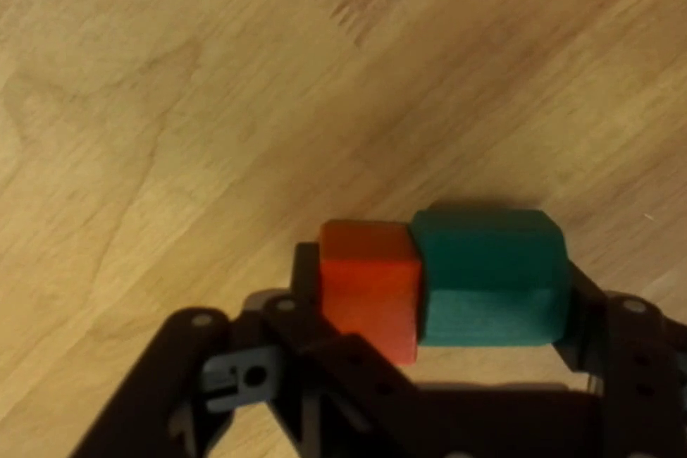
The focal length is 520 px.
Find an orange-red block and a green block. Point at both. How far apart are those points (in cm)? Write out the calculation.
Orange-red block: pixel (368, 251), depth ≈ 14.5 cm
Green block: pixel (493, 251), depth ≈ 13.8 cm
Difference across the image ≈ 3.3 cm
Depth difference = 14.5 − 13.8 = 0.7 cm
Straight-line distance = √(difference across the image² + depth difference²) = √(3.3² + 0.7²) = 3.4 cm
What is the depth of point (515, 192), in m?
0.166
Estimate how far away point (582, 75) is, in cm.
15.3
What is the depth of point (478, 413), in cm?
8.9
